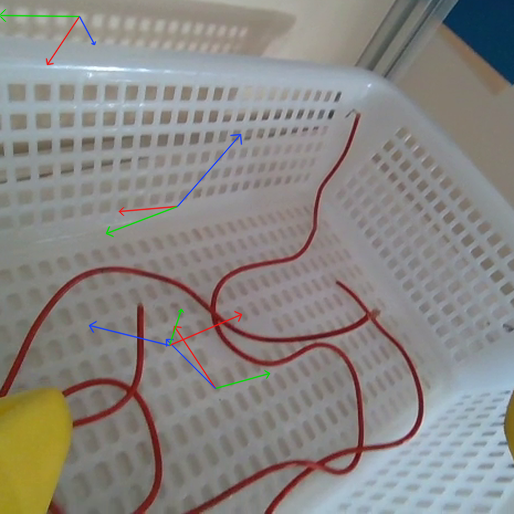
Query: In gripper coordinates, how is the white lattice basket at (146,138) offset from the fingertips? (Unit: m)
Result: Left by 0.079 m, up by 0.021 m and forward by 0.182 m
